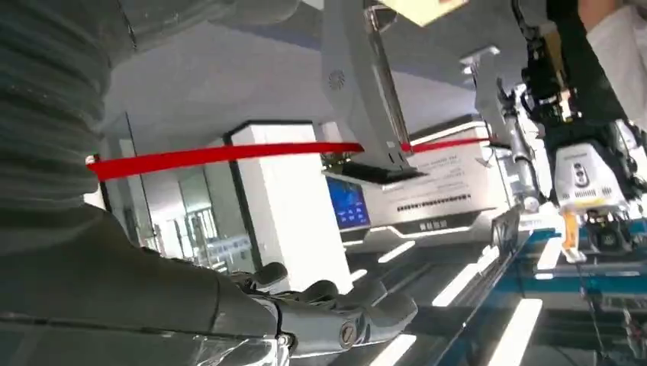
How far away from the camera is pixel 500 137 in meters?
3.258

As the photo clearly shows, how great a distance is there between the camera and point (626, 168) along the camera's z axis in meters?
1.529

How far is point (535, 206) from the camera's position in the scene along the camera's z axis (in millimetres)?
1887

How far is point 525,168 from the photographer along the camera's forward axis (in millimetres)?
1922

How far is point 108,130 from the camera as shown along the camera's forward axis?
280.7 cm

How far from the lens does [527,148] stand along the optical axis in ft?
6.337
